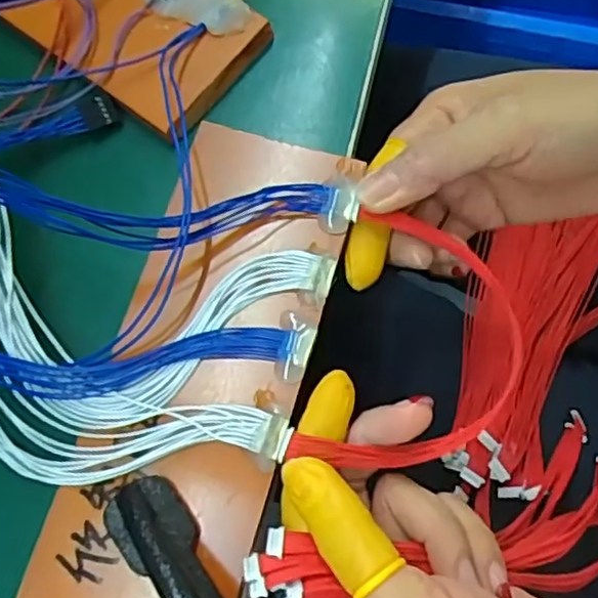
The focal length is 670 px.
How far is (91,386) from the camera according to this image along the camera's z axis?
260 millimetres

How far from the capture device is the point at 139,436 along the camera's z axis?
254 millimetres

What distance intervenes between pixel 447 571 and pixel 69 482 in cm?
14.0

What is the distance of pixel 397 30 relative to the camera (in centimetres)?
65.8

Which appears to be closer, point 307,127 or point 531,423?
point 307,127

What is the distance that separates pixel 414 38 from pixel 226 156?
0.451 meters

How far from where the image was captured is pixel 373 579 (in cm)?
21.2

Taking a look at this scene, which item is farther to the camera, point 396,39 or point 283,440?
point 396,39

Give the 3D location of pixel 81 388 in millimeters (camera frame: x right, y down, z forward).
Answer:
(-81, 33, 260)

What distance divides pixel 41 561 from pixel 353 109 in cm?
21.6

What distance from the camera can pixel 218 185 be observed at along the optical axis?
0.945 feet

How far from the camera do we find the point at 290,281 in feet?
0.865

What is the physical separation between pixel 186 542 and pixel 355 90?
198 mm

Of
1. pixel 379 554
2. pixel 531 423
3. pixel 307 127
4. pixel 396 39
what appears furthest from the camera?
pixel 396 39

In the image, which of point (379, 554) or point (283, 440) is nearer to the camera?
point (379, 554)

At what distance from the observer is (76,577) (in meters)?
0.245

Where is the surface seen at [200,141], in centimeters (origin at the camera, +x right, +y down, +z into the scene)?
(-4.2, -6.8, 29.0)

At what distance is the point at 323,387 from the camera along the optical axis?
255 millimetres

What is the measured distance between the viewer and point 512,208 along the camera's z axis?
1.029ft

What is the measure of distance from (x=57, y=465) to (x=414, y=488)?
13.2 centimetres

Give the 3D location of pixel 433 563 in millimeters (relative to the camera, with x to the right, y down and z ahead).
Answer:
(49, 95, 242)

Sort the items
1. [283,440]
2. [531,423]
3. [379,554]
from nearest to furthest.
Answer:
[379,554] < [283,440] < [531,423]

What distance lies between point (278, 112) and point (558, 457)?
0.736 feet
